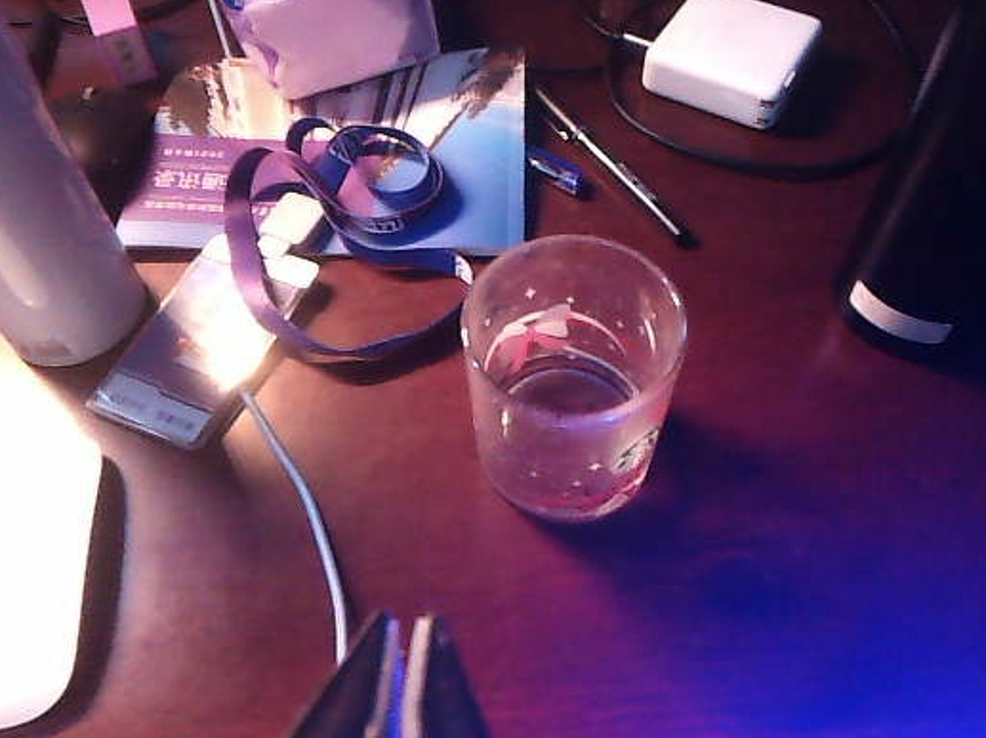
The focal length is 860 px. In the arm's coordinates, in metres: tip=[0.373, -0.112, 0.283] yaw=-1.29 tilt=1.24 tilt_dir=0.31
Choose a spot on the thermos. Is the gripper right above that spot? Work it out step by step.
Thermos: at (983, 147)
Spot straight below the gripper: below the image
Offset right in the image ≈ 0.169 m
Offset up in the image ≈ 0.202 m
Image right, in the arm's axes = (cos(yaw), sin(yaw)) = (cos(-1.29), sin(-1.29)) = (0.277, -0.961)
Image up, in the arm's axes = (-sin(yaw), cos(yaw)) = (0.961, 0.277)
Move = offset right × image right + offset up × image up = 0.169 × (0.277, -0.961) + 0.202 × (0.961, 0.277) = (0.241, -0.106) m
New position = tip + move = (0.373, -0.112) + (0.241, -0.106) = (0.614, -0.218) m
Length of the move = √(0.241² + (-0.106)²) = 0.263 m
Lined up (within 0.02 m)? 0.263 ≥ 0.02, so no
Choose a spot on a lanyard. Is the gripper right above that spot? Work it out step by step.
Lanyard: at (342, 176)
Spot straight below the gripper: below the image
Offset right in the image ≈ -0.088 m
Offset up in the image ≈ 0.308 m
Image right, in the arm's axes = (cos(yaw), sin(yaw)) = (cos(-1.29), sin(-1.29)) = (0.277, -0.961)
Image up, in the arm's axes = (-sin(yaw), cos(yaw)) = (0.961, 0.277)
Move = offset right × image right + offset up × image up = -0.088 × (0.277, -0.961) + 0.308 × (0.961, 0.277) = (0.272, 0.170) m
New position = tip + move = (0.373, -0.112) + (0.272, 0.170) = (0.645, 0.058) m
Length of the move = √(0.272² + 0.170²) = 0.321 m
Lined up (within 0.02 m)? 0.321 ≥ 0.02, so no
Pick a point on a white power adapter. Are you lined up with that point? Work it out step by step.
White power adapter: at (733, 50)
Spot straight below the gripper: below the image
Offset right in the image ≈ 0.125 m
Offset up in the image ≈ 0.387 m
Image right, in the arm's axes = (cos(yaw), sin(yaw)) = (cos(-1.29), sin(-1.29)) = (0.277, -0.961)
Image up, in the arm's axes = (-sin(yaw), cos(yaw)) = (0.961, 0.277)
Move = offset right × image right + offset up × image up = 0.125 × (0.277, -0.961) + 0.387 × (0.961, 0.277) = (0.407, -0.013) m
New position = tip + move = (0.373, -0.112) + (0.407, -0.013) = (0.780, -0.125) m
Length of the move = √(0.407² + (-0.013)²) = 0.407 m
Lined up (within 0.02 m)? 0.407 ≥ 0.02, so no
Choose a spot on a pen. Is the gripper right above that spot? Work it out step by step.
Pen: at (620, 176)
Spot straight below the gripper: below the image
Offset right in the image ≈ 0.058 m
Offset up in the image ≈ 0.311 m
Image right, in the arm's axes = (cos(yaw), sin(yaw)) = (cos(-1.29), sin(-1.29)) = (0.277, -0.961)
Image up, in the arm's axes = (-sin(yaw), cos(yaw)) = (0.961, 0.277)
Move = offset right × image right + offset up × image up = 0.058 × (0.277, -0.961) + 0.311 × (0.961, 0.277) = (0.315, 0.030) m
New position = tip + move = (0.373, -0.112) + (0.315, 0.030) = (0.688, -0.082) m
Length of the move = √(0.315² + 0.030²) = 0.316 m
Lined up (within 0.02 m)? 0.316 ≥ 0.02, so no
